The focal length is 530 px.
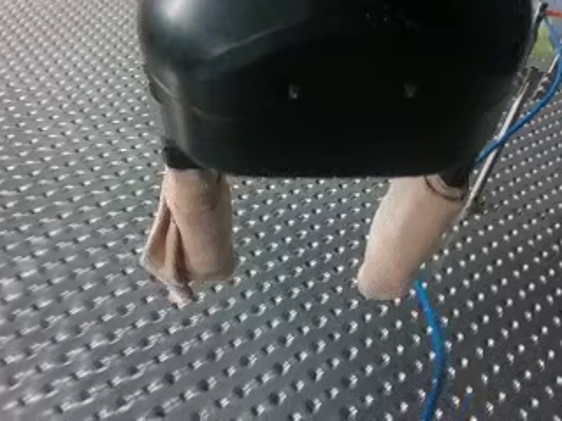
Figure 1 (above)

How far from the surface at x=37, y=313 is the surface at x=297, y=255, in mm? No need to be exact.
175 millimetres

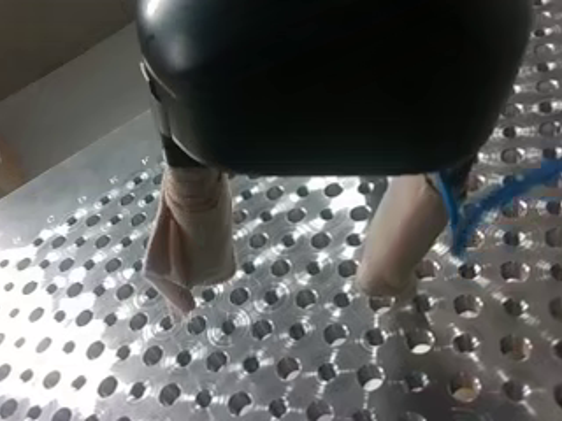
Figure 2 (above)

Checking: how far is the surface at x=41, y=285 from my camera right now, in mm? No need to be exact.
252 millimetres

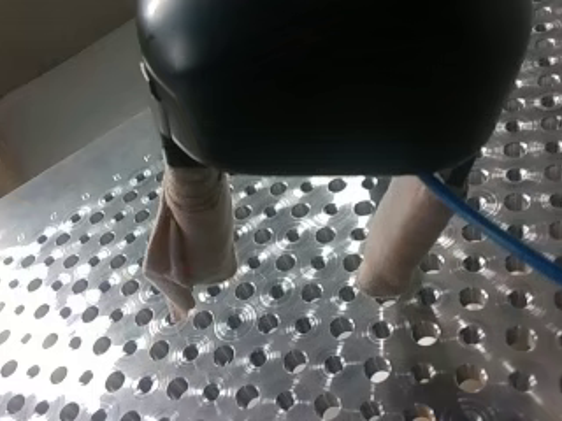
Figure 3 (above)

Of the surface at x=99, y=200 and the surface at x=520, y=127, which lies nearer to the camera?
the surface at x=520, y=127

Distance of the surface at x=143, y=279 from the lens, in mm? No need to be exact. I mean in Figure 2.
233 millimetres

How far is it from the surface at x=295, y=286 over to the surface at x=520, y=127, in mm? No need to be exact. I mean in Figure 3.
114 millimetres

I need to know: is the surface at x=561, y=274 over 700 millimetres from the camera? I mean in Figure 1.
no

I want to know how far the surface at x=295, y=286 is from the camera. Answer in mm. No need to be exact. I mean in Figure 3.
205 millimetres

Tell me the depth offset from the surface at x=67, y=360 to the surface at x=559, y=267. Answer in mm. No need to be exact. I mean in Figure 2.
-39 millimetres

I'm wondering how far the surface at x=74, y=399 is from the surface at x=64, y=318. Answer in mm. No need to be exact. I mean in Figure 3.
43 millimetres

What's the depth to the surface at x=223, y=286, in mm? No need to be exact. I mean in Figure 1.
356 millimetres

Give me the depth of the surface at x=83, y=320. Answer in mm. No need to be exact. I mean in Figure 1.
320 millimetres

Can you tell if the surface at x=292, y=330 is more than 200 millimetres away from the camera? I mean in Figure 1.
yes

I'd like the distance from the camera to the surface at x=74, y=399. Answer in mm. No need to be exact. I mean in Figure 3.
201 millimetres

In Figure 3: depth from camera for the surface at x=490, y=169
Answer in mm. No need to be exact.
213 millimetres

